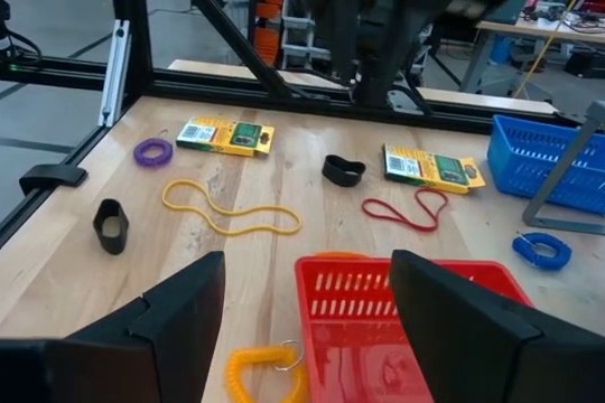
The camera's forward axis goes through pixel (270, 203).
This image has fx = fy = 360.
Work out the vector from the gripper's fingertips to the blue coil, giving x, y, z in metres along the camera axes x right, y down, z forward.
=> (0.253, 0.039, 0.229)
